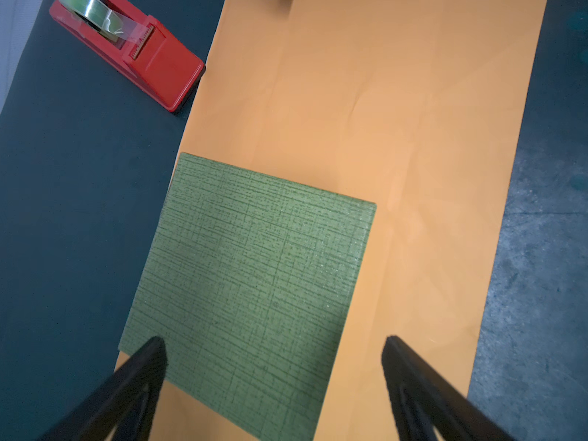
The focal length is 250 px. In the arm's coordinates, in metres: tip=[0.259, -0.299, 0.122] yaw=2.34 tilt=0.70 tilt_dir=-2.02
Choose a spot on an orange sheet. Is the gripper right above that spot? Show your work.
Orange sheet: pixel (366, 98)
Spot straight below the gripper: (294, 331)
Offset right in the image ≈ 0.050 m
Offset up in the image ≈ 0.161 m
Image right, in the arm's axes = (cos(yaw), sin(yaw)) = (cos(2.34), sin(2.34)) = (-0.696, 0.718)
Image up, in the arm's axes = (-sin(yaw), cos(yaw)) = (-0.718, -0.696)
Move = offset right × image right + offset up × image up = 0.050 × (-0.696, 0.718) + 0.161 × (-0.718, -0.696) = (-0.150, -0.076) m
New position = tip + move = (0.259, -0.299) + (-0.150, -0.076) = (0.109, -0.375) m
Distance to move = √((-0.150)² + (-0.076)²) = 0.168 m
Lined up (within 0.02 m)? 0.168 ≥ 0.02, so no
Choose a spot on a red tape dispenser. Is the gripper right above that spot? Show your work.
Red tape dispenser: pixel (126, 35)
Spot straight below the gripper: (294, 331)
Offset right in the image ≈ -0.153 m
Offset up in the image ≈ 0.223 m
Image right, in the arm's axes = (cos(yaw), sin(yaw)) = (cos(2.34), sin(2.34)) = (-0.696, 0.718)
Image up, in the arm's axes = (-sin(yaw), cos(yaw)) = (-0.718, -0.696)
Move = offset right × image right + offset up × image up = -0.153 × (-0.696, 0.718) + 0.223 × (-0.718, -0.696) = (-0.054, -0.265) m
New position = tip + move = (0.259, -0.299) + (-0.054, -0.265) = (0.205, -0.564) m
Distance to move = √((-0.054)² + (-0.265)²) = 0.270 m
Lined up (within 0.02 m)? 0.270 ≥ 0.02, so no
